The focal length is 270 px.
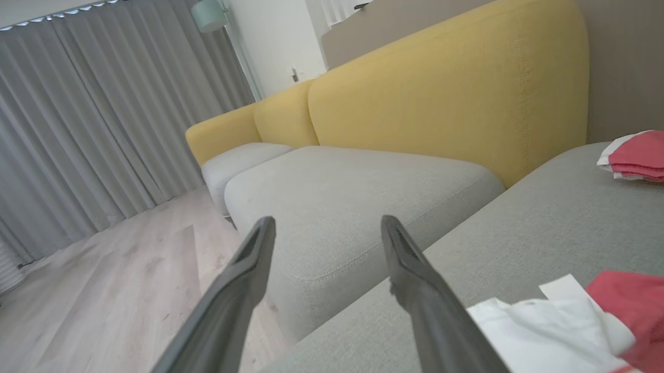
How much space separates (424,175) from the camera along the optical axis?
645 millimetres

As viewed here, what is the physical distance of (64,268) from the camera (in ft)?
6.618

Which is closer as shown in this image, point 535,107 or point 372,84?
point 535,107

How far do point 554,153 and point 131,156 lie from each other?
3.452 metres

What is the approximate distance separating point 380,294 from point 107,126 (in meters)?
3.410

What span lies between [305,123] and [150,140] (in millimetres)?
2231

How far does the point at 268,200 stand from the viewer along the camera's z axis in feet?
2.712

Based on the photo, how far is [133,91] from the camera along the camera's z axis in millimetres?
2767

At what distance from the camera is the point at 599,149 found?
52.2cm

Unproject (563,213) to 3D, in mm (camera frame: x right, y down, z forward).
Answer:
(303, 35, 352)

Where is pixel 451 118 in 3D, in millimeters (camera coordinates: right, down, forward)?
(319, -181, 741)

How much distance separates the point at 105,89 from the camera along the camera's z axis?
8.693 feet

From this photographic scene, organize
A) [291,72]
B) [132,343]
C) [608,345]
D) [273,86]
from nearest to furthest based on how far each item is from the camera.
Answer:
[608,345] → [132,343] → [291,72] → [273,86]

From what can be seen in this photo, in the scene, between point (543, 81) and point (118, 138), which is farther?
point (118, 138)

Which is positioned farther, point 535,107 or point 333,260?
point 535,107

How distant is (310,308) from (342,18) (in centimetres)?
172.6

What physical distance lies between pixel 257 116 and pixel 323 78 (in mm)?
1218

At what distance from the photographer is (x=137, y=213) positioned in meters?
2.923

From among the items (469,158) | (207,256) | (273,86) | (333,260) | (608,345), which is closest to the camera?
(608,345)

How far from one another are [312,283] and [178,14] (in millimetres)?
3493

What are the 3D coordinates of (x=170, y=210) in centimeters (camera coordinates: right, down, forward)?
(-156.5, 23.4, 258.2)

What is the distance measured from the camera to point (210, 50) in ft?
10.032

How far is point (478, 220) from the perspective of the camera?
1.385 ft
